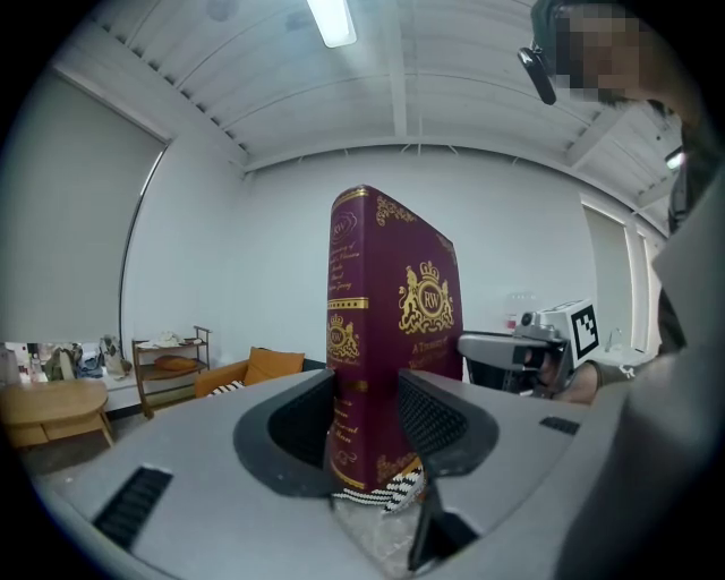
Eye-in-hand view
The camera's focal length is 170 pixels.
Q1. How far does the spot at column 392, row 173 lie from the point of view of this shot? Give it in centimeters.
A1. 139.8 centimeters

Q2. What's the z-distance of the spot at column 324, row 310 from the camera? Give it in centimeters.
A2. 139.8 centimeters

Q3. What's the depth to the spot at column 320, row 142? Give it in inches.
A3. 54.4 inches

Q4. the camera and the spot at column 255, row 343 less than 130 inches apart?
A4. yes

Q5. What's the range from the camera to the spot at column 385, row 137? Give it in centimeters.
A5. 123.9 centimeters

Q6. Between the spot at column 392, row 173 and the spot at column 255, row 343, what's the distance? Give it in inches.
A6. 83.7 inches

